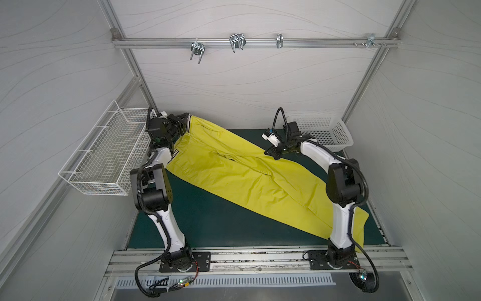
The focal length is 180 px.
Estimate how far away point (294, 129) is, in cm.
80.4
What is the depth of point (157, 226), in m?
0.581
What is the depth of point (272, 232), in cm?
82.8
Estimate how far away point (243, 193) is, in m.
0.967
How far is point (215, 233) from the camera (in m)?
0.824
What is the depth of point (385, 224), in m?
0.894
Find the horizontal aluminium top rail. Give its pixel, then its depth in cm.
(356, 41), 79.6 cm
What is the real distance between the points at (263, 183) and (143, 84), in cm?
82.4
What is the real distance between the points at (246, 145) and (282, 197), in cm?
32.5
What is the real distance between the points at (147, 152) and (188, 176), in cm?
33.3
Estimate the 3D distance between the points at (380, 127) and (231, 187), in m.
0.792
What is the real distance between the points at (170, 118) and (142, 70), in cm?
34.9
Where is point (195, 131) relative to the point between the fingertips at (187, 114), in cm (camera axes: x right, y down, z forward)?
3.2, 8.3, 2.8
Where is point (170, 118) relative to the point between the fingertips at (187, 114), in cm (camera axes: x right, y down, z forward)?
-4.4, 3.6, -9.3
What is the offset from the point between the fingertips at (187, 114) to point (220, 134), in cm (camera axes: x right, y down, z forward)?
16.5, 9.7, 1.3
